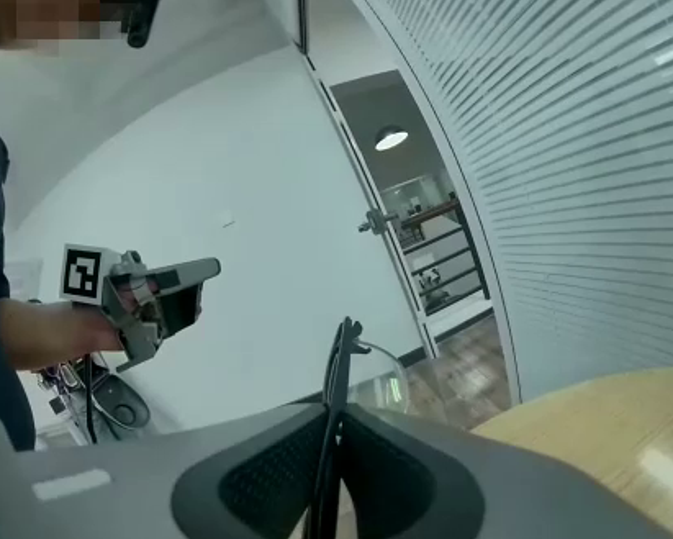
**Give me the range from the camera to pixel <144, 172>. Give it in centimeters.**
That's 145cm.

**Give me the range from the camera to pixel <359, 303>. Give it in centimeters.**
That's 162cm.

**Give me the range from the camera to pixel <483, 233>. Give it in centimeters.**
That's 62cm.

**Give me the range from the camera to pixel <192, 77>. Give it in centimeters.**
That's 147cm.

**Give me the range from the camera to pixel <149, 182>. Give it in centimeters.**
That's 146cm.

